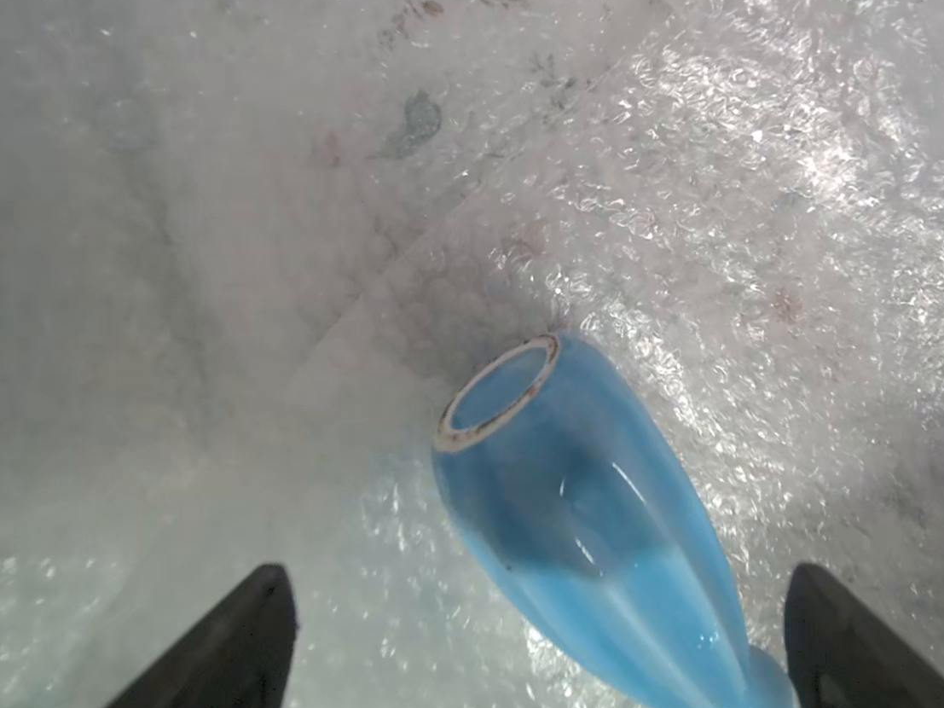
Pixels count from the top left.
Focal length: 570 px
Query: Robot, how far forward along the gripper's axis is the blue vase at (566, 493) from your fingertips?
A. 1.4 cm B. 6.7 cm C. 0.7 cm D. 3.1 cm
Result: D
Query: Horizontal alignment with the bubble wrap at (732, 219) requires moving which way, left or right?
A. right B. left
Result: A
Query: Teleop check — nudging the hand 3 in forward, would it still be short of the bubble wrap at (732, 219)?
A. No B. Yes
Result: B
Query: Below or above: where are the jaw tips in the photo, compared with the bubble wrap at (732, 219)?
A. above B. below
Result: B
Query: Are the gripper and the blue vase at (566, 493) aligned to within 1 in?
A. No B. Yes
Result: B
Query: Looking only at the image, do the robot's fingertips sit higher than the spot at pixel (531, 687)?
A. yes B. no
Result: A
